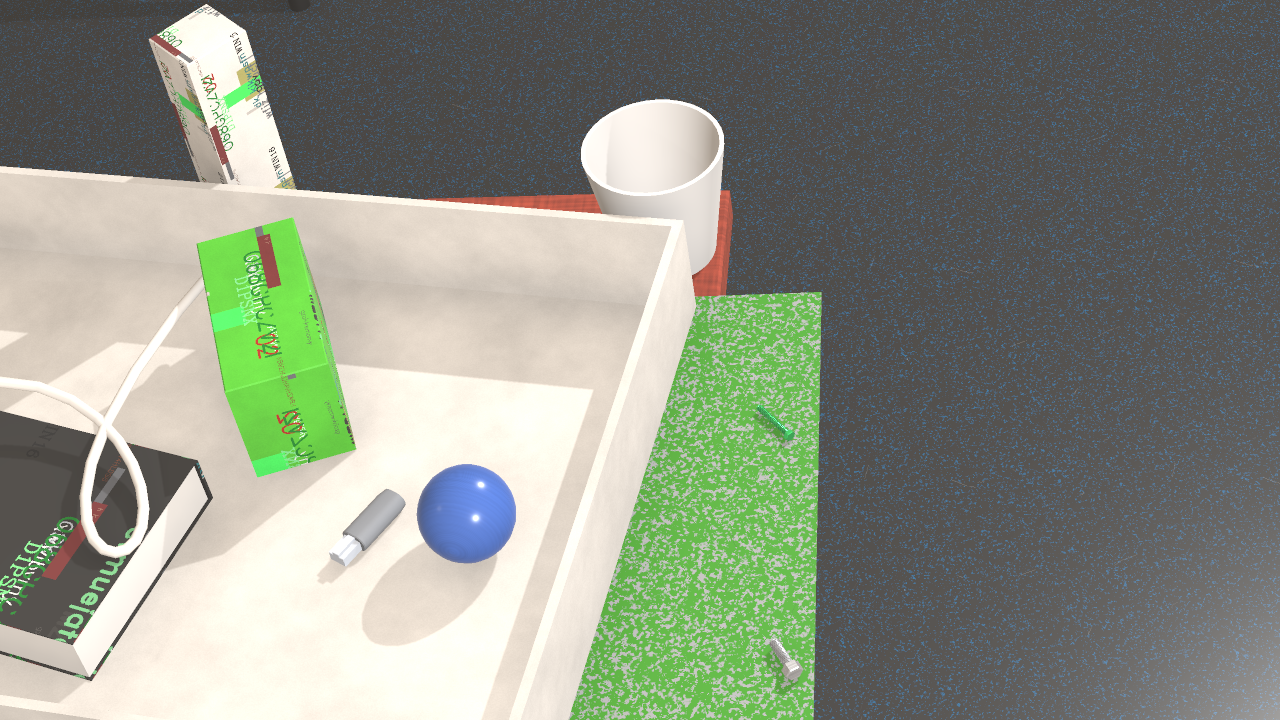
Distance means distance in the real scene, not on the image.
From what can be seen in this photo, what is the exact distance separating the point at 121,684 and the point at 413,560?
17.8 centimetres

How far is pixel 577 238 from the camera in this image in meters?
1.362

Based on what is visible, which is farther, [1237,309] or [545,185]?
[545,185]

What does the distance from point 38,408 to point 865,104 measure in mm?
1415

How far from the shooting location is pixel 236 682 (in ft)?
4.032

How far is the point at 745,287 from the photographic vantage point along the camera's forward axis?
242.3cm

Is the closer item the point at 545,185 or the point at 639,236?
the point at 639,236

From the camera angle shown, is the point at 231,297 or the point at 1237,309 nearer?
the point at 231,297

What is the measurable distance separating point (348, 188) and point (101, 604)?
1.421 meters

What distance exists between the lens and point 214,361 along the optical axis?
140.6cm

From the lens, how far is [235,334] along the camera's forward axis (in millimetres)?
1307

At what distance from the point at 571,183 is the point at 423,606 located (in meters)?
1.371

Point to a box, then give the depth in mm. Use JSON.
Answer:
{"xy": [274, 348], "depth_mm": 1295}

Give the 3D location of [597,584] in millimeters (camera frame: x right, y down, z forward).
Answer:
(-24, 125, 1221)

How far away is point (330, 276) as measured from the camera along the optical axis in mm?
1446

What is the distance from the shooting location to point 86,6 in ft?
9.634

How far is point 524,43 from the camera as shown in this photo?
276.7cm

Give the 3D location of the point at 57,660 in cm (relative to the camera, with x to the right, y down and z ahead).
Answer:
(-33.0, 17.0, 124.3)
